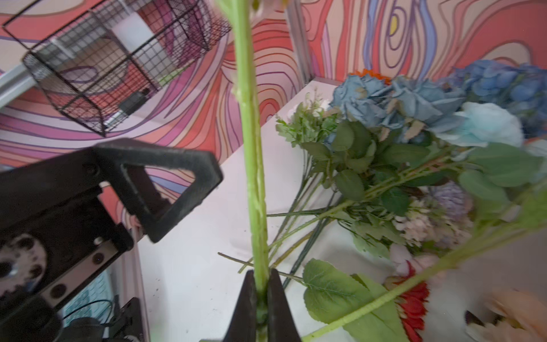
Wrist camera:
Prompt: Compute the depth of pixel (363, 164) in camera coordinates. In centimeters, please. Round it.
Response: 26 cm

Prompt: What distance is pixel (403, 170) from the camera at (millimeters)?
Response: 258 mm

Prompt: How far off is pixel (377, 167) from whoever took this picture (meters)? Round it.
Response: 0.27 m

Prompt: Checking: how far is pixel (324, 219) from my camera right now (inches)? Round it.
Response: 13 in

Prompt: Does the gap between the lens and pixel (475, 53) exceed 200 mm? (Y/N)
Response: Y

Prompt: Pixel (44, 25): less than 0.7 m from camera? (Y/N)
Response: Y

